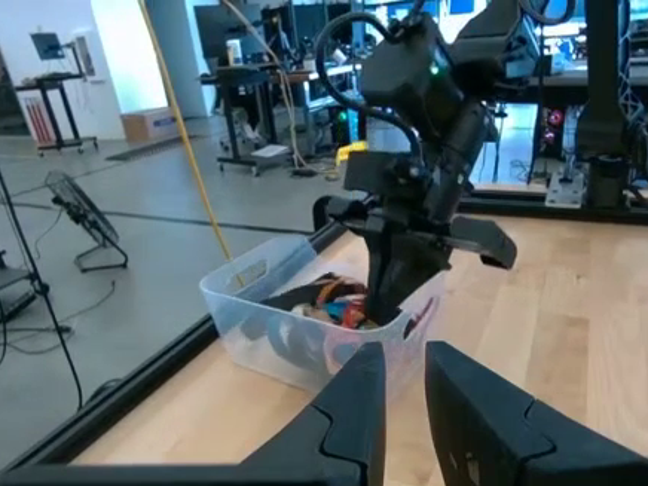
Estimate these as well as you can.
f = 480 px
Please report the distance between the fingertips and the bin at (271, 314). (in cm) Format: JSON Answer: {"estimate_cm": 26.3}
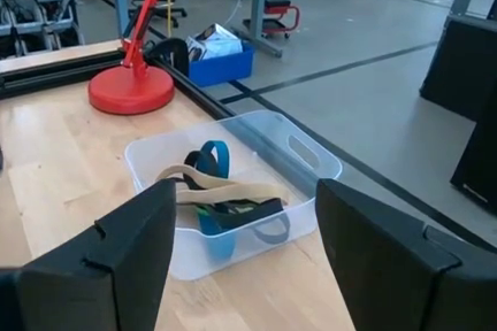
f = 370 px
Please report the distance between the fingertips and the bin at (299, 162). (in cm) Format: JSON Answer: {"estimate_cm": 34.5}
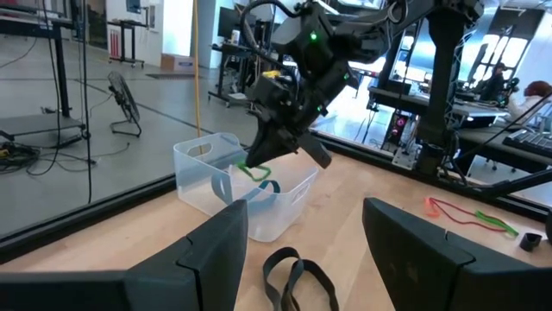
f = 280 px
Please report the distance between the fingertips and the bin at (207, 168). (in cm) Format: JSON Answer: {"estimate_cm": 27.4}
